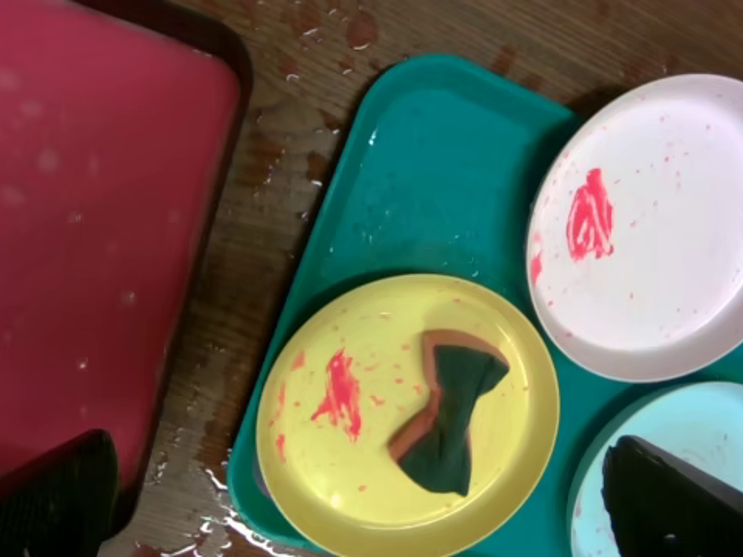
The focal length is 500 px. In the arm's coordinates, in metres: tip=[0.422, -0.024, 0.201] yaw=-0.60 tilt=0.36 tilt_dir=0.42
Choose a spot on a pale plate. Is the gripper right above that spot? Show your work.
Pale plate: pixel (717, 423)
Going straight down, the gripper lands at: (294, 288)
Error right in the picture ≈ 0.302 m
Error up in the picture ≈ -0.106 m
Picture right, in the arm's axes = (cos(yaw), sin(yaw)) = (cos(-0.60), sin(-0.60)) = (0.825, -0.565)
Picture up, in the arm's axes = (-sin(yaw), cos(yaw)) = (0.565, 0.825)
Move = error right · picture right + error up · picture up = 0.302 · (0.825, -0.565) + (-0.106) · (0.565, 0.825) = (0.189, -0.258) m
New position = tip + move = (0.422, -0.024) + (0.189, -0.258) = (0.611, -0.282) m
Distance to move = √(0.189² + (-0.258)²) = 0.320 m
Lined up (within 0.02 m)? 0.320 ≥ 0.02, so no
